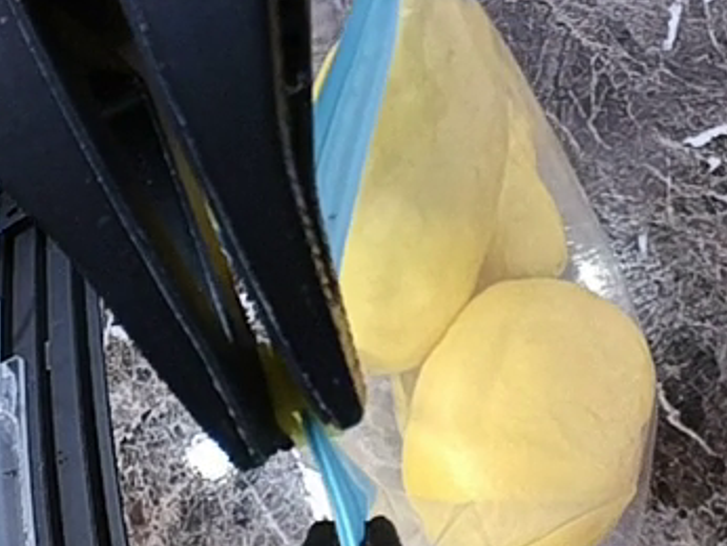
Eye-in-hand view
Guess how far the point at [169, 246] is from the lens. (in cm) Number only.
7.8

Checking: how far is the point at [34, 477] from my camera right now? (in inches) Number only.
13.5

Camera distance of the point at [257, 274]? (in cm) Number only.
7.5

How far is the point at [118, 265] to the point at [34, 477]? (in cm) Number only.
32.5

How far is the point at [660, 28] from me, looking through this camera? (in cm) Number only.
31.4

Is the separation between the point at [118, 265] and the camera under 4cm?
No.

